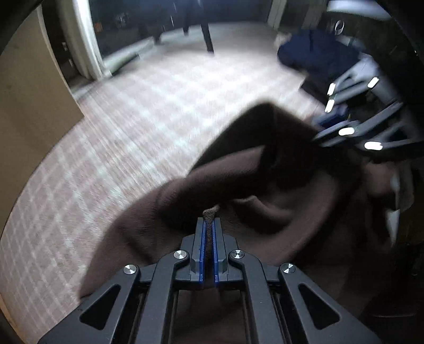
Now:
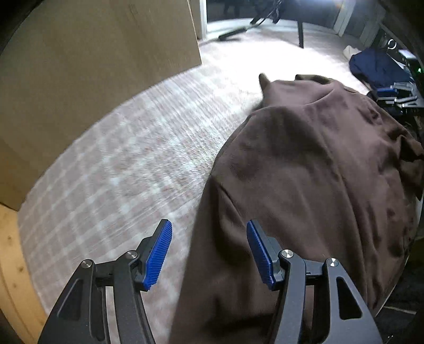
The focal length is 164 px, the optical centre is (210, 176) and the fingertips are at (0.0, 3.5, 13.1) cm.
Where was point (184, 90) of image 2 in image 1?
[66, 156]
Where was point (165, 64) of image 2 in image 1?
[52, 128]
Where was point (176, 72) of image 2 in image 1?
[63, 133]
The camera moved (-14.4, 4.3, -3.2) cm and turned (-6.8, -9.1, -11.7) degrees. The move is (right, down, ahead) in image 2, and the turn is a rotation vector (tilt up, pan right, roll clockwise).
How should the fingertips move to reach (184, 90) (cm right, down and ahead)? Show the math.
In image 1: (66, 156)
Lens distortion: too large to triangulate
Estimated depth ~ 24.2 cm
Right of the camera ~ -4.3 cm
Down from the camera ~ -14.2 cm
From the fingertips = (right, down, depth) - fingertips = (-4.3, -14.2, 24.2) - (0.0, 3.5, 13.1) = (-4.3, -17.7, 11.1) cm
Is that point where the fingertips would close? no
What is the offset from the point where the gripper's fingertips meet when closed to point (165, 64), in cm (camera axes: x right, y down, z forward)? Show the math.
In image 1: (52, 128)
Lens distortion: too large to triangulate
Estimated depth ~ 21.0 cm
Right of the camera ~ -7.2 cm
Down from the camera ~ -18.0 cm
From the fingertips = (right, down, depth) - fingertips = (-7.2, -18.0, 21.0) - (0.0, 3.5, 13.1) = (-7.2, -21.5, 7.9) cm
Is that point where the fingertips would close? no
